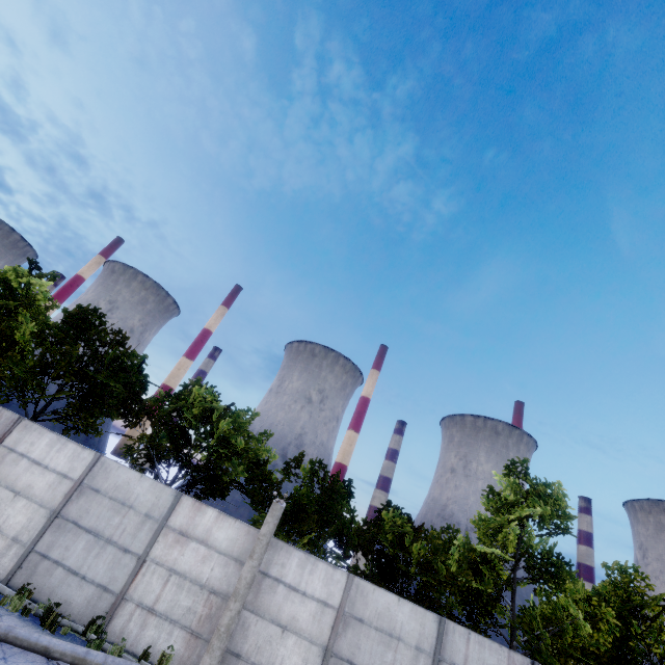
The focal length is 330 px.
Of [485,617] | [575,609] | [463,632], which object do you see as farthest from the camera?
[485,617]

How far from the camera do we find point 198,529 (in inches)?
403

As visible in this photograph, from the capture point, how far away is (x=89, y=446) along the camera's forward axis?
78.8 meters

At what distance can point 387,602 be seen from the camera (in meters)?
9.84

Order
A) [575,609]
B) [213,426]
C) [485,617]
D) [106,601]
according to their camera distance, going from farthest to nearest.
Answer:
[213,426]
[485,617]
[575,609]
[106,601]

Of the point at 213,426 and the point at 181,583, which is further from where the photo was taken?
the point at 213,426

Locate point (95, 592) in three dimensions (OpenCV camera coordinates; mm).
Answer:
(-6605, 7241, 9250)

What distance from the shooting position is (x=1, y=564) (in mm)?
9320

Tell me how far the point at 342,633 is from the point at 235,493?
62370 millimetres

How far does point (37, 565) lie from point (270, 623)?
6.78 metres

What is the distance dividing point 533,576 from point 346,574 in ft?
26.5

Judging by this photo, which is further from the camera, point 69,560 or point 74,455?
point 74,455

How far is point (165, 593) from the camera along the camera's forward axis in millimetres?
9398

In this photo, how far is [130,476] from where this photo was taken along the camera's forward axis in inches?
422

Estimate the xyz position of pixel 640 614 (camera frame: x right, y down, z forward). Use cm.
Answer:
(1533, 1404, 1655)

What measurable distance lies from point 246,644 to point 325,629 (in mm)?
2173

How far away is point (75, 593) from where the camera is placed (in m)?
9.19

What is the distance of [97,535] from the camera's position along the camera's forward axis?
32.4ft

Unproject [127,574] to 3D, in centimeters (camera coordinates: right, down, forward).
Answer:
(-588, 692, 952)

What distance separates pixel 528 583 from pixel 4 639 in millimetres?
16063

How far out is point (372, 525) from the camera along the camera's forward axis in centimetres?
1417

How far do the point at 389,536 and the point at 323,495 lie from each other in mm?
3086

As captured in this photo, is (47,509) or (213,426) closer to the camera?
(47,509)
